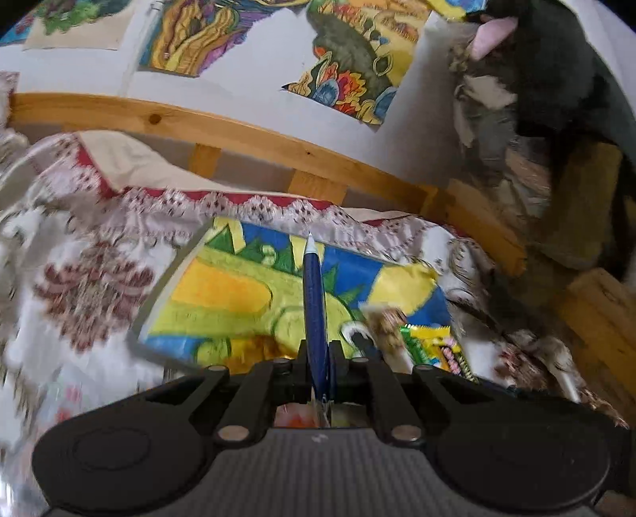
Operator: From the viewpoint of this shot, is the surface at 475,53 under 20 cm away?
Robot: No.
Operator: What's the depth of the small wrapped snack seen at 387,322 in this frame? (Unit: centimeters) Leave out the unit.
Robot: 33.5
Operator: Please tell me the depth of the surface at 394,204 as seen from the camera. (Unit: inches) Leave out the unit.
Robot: 24.8
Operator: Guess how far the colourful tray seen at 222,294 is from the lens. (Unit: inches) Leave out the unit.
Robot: 13.2
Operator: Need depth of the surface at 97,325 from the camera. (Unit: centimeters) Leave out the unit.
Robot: 22.8
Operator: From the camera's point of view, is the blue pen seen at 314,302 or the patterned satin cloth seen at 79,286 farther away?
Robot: patterned satin cloth
